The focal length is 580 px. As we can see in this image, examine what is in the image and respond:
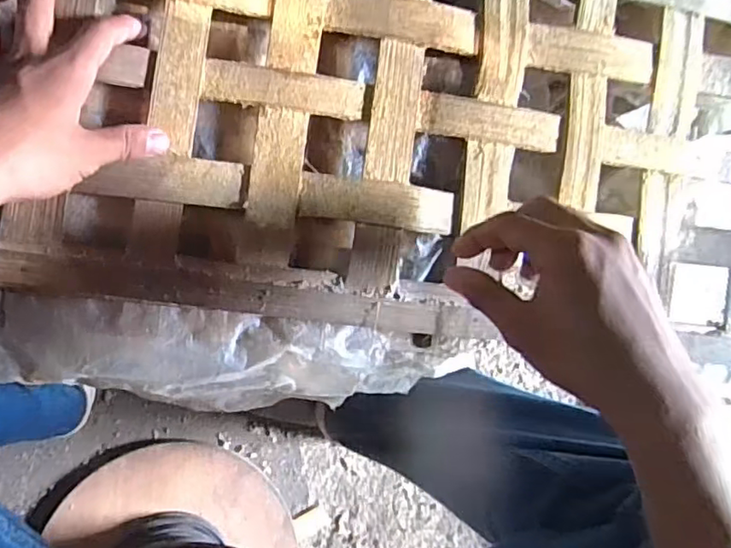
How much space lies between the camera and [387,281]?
0.395m

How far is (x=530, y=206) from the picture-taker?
356mm

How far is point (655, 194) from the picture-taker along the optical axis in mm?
445

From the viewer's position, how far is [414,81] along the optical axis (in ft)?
1.251

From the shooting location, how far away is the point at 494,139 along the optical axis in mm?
400

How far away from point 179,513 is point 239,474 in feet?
0.247

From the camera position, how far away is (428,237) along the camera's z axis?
40.3 cm

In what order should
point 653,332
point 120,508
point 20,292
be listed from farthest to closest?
point 120,508 > point 20,292 > point 653,332

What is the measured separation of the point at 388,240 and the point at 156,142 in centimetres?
16.2

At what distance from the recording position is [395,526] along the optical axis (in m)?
0.784

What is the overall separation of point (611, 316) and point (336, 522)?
1.834ft

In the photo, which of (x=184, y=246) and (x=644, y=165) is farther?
(x=644, y=165)

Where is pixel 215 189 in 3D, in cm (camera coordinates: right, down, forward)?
(-9.6, -5.5, 35.5)

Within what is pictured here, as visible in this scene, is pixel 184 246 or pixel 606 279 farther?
pixel 184 246

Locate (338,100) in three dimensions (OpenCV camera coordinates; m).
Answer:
(-0.018, -0.116, 0.368)

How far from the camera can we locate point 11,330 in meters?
0.345

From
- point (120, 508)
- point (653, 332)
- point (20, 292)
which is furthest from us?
point (120, 508)

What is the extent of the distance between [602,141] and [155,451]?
0.562 metres

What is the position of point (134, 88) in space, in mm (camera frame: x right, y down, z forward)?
(-147, -118, 341)

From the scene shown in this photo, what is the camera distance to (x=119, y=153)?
31.2 centimetres

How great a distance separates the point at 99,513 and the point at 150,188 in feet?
1.543

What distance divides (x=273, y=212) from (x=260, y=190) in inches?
0.63

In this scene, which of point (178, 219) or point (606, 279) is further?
point (178, 219)
